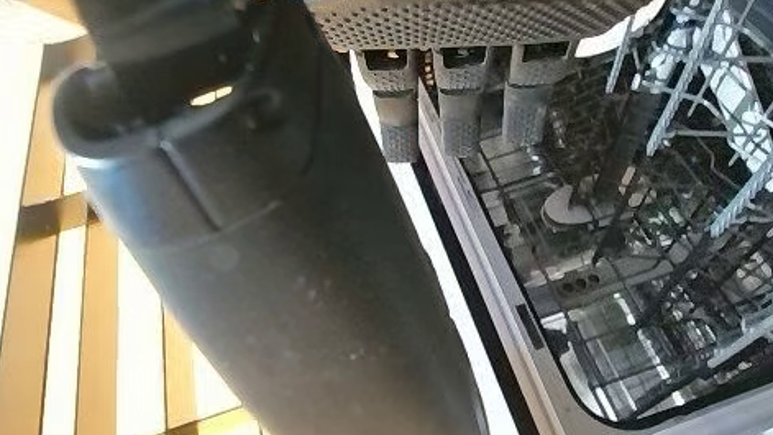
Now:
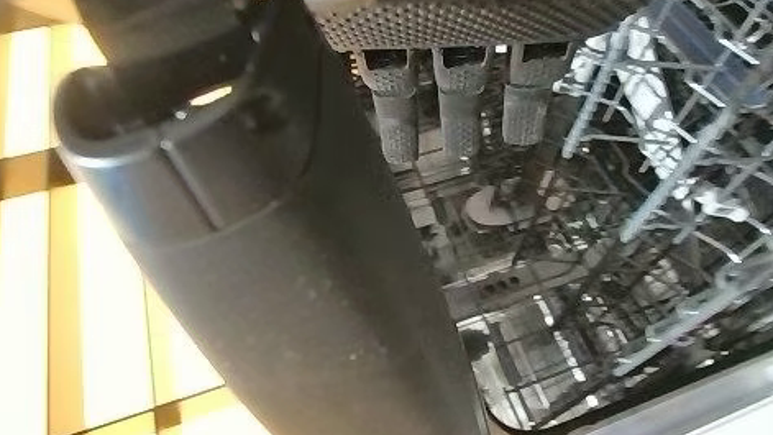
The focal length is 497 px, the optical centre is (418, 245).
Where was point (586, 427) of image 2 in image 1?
[679, 417]
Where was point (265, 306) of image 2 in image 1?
on the gripper
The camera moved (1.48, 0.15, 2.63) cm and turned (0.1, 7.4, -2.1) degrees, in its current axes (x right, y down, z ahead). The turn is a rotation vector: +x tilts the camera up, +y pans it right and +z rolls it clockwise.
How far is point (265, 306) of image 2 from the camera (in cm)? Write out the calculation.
Same point in image 1: it moves with the camera, so can't triangulate
Depth by eye ≈ 5.8 cm
